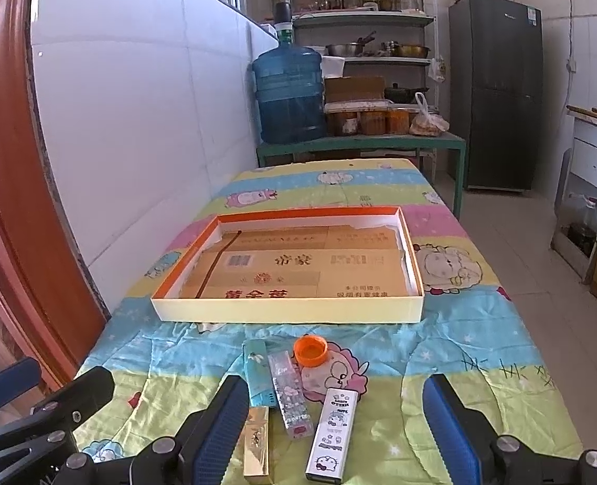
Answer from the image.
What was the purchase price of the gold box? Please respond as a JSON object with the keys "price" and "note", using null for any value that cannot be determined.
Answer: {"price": null, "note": "The purchase price cannot be determined from the photo."}
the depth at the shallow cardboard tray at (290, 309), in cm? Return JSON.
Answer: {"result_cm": 31.7}
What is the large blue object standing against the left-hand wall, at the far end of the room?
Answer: A large water bottle
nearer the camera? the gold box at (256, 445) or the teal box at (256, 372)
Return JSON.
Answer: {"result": "gold box"}
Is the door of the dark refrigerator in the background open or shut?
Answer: The door of the refrigerator is shut.
